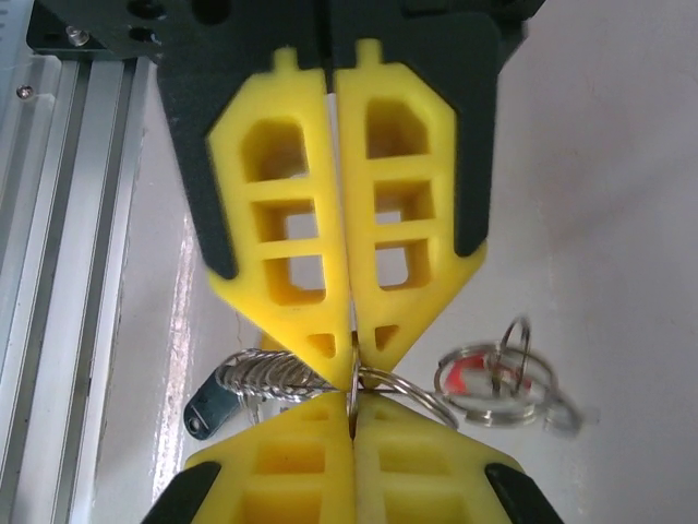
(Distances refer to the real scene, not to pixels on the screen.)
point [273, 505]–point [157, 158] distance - 25.5 centimetres
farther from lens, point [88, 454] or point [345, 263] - Point [88, 454]
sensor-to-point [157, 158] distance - 26.8 centimetres
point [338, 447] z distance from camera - 6.8 centimetres
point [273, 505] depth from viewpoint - 5.9 centimetres
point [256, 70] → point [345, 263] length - 3.6 centimetres
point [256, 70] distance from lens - 6.8 centimetres
